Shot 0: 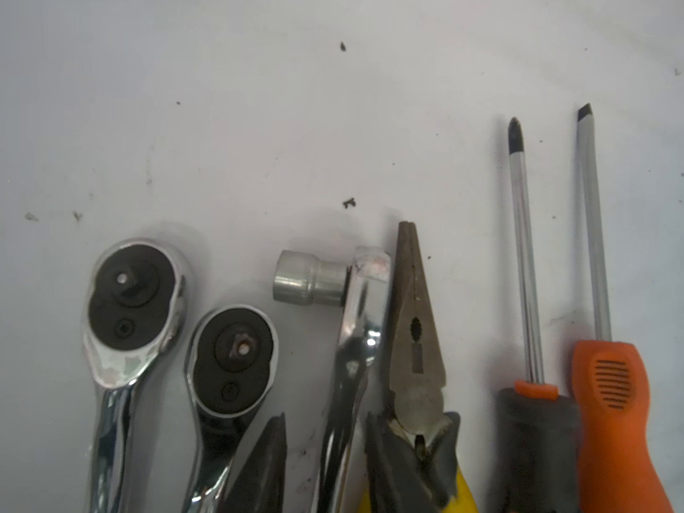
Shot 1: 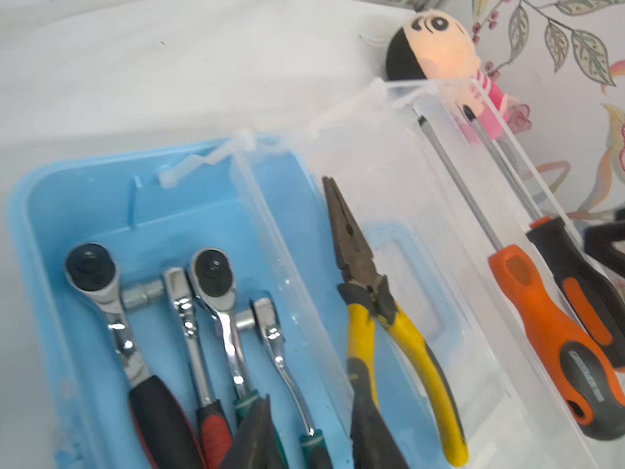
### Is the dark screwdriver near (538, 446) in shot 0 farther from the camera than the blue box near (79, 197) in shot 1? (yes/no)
No

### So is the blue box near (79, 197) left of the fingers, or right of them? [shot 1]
left

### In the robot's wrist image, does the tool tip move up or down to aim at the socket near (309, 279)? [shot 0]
up

